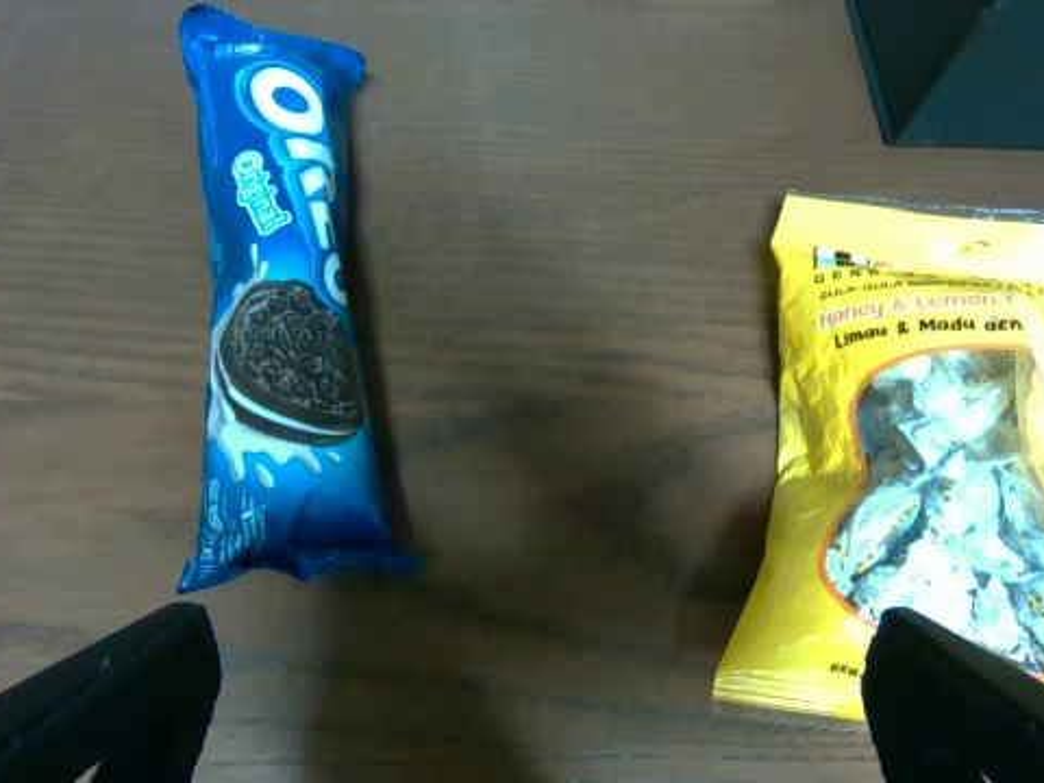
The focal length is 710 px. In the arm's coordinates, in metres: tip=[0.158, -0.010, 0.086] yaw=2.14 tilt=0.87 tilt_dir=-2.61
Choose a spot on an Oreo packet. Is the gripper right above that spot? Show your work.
Oreo packet: pixel (281, 305)
Spot straight below the gripper: (513, 670)
Error right in the image ~ -0.061 m
Error up in the image ~ 0.084 m
Image right, in the arm's axes = (cos(yaw), sin(yaw)) = (cos(2.14), sin(2.14)) = (-0.539, 0.842)
Image up, in the arm's axes = (-sin(yaw), cos(yaw)) = (-0.842, -0.539)
Move = error right * image right + error up * image up = -0.061 * (-0.539, 0.842) + 0.084 * (-0.842, -0.539) = (-0.038, -0.097) m
Goal = tip + move = (0.158, -0.010) + (-0.038, -0.097) = (0.120, -0.107) m
Length of the move = sqrt((-0.038)**2 + (-0.097)**2) = 0.104 m
Lined up (within 0.02 m)? 0.104 >= 0.02, so no
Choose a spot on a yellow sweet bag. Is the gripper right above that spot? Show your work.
Yellow sweet bag: pixel (955, 436)
Spot straight below the gripper: (513, 670)
Error right in the image ~ 0.108 m
Error up in the image ~ 0.054 m
Image right, in the arm's axes = (cos(yaw), sin(yaw)) = (cos(2.14), sin(2.14)) = (-0.539, 0.842)
Image up, in the arm's axes = (-sin(yaw), cos(yaw)) = (-0.842, -0.539)
Move = error right * image right + error up * image up = 0.108 * (-0.539, 0.842) + 0.054 * (-0.842, -0.539) = (-0.104, 0.062) m
Goal = tip + move = (0.158, -0.010) + (-0.104, 0.062) = (0.054, 0.052) m
Length of the move = sqrt((-0.104)**2 + 0.062**2) = 0.121 m
Lined up (within 0.02 m)? 0.121 >= 0.02, so no
